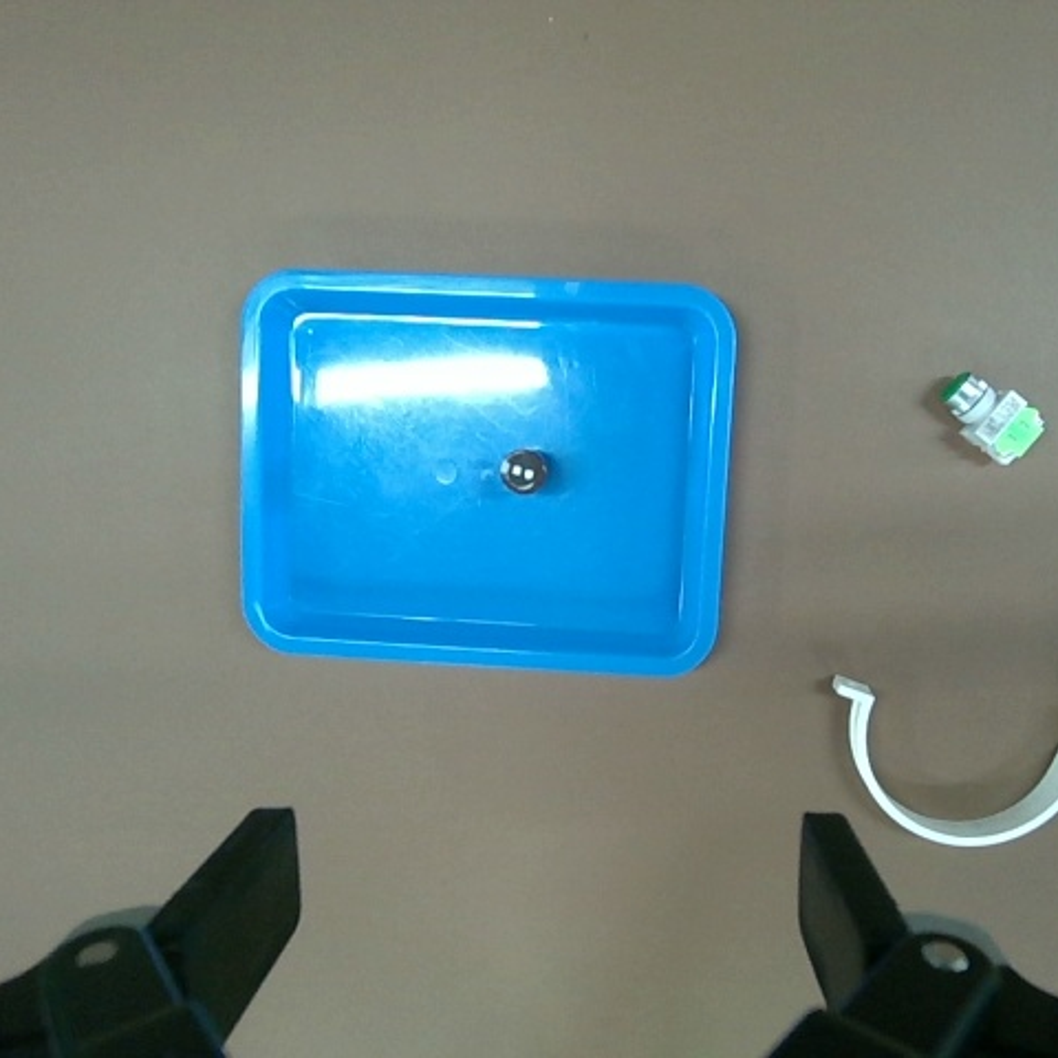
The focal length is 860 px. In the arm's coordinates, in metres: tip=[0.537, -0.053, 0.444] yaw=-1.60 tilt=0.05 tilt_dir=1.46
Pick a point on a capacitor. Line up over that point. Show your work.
Capacitor: at (525, 468)
Spot straight below the gripper: (619, 572)
Offset right in the picture ≈ -0.059 m
Offset up in the picture ≈ 0.075 m
Picture right, in the arm's axes = (cos(yaw), sin(yaw)) = (cos(-1.60), sin(-1.60)) = (-0.029, -1.000)
Picture up, in the arm's axes = (-sin(yaw), cos(yaw)) = (1.000, -0.029)
Move = offset right · picture right + offset up · picture up = -0.059 · (-0.029, -1.000) + 0.075 · (1.000, -0.029) = (0.077, 0.057) m
Target = tip + move = (0.537, -0.053) + (0.077, 0.057) = (0.614, 0.004) m
Length of the move = √(0.077² + 0.057²) = 0.096 m
Lined up already (within 0.02 m)? 0.096 ≥ 0.02, so no
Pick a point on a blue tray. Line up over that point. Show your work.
Blue tray: at (706, 488)
Spot straight below the gripper: (619, 572)
Offset right in the picture ≈ 0.060 m
Offset up in the picture ≈ 0.060 m
Picture right, in the arm's axes = (cos(yaw), sin(yaw)) = (cos(-1.60), sin(-1.60)) = (-0.029, -1.000)
Picture up, in the arm's axes = (-sin(yaw), cos(yaw)) = (1.000, -0.029)
Move = offset right · picture right + offset up · picture up = 0.060 · (-0.029, -1.000) + 0.060 · (1.000, -0.029) = (0.058, -0.062) m
Target = tip + move = (0.537, -0.053) + (0.058, -0.062) = (0.595, -0.115) m
Length of the move = √(0.058² + (-0.062)²) = 0.085 m
Lined up already (within 0.02 m)? 0.085 ≥ 0.02, so no
